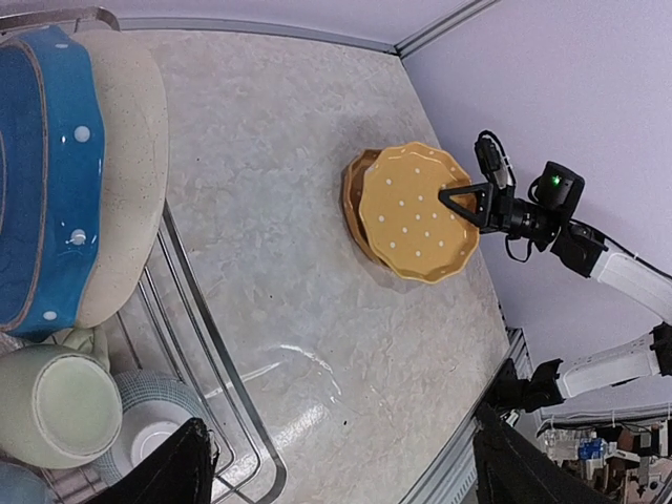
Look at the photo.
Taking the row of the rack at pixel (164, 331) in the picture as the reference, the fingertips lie below it.
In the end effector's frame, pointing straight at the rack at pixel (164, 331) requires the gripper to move down.
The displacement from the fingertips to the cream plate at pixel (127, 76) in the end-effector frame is 10.8 centimetres to the left, 10.0 centimetres up and 11.7 centimetres forward.
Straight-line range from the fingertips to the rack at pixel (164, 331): 26.7 centimetres.
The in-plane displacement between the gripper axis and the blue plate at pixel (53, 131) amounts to 12.4 centimetres to the left and 8.1 centimetres up.
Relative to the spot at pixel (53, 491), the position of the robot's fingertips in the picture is higher.
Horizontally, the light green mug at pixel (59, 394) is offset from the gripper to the left.
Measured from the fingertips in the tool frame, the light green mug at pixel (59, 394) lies 14.2 centimetres to the left, 3.9 centimetres down and 3.4 centimetres forward.
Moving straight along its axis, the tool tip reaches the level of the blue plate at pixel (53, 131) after 7.0 centimetres.
